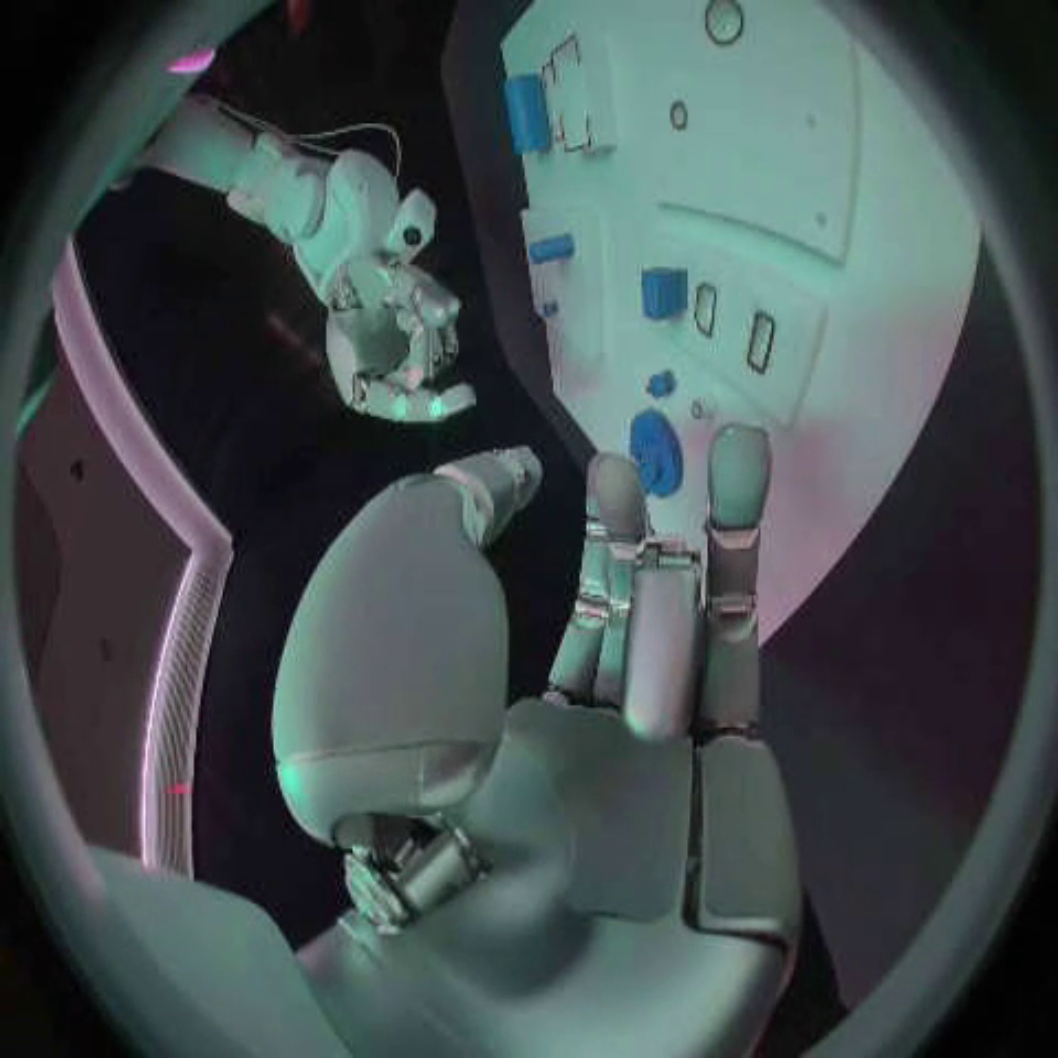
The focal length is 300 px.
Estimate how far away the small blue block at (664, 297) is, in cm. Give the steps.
True size ≈ 2.2 cm
Opposite edges: (664, 270), (664, 318)
Apparent size = 318 - 270 = 48 px
Distance = focal length × true size / apparent size = 300 × 2.2 / 48 = 13.8 cm
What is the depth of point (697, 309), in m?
0.136
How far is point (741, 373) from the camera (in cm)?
12.4
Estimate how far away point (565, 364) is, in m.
0.365
